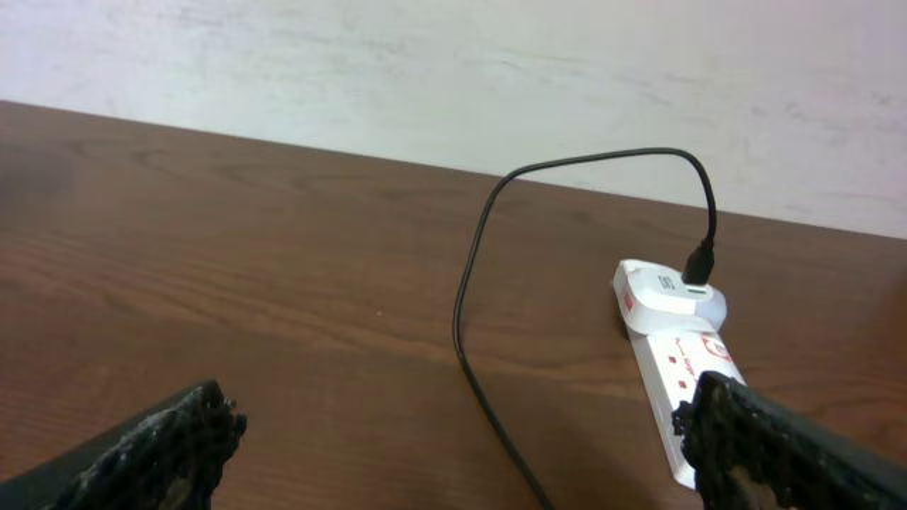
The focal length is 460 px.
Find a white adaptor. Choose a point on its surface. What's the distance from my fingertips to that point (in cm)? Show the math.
Where the fingertips would meet: at (448, 421), depth ≈ 9.5 cm
White adaptor: at (672, 310), depth ≈ 33.5 cm
Ahead = object depth - fingertip depth = 33.5 - 9.5 = 24.0 cm
Right of the fingertips ≈ 16.3 cm
Down from the fingertips ≈ 0.8 cm
Total distance = sqrt(ahead^2 + right^2 + down^2) = sqrt(24.0^2 + 16.3^2 + 0.8^2) = 29.0 cm
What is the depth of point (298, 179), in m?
0.550
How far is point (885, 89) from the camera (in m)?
0.504
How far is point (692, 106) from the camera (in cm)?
53.9
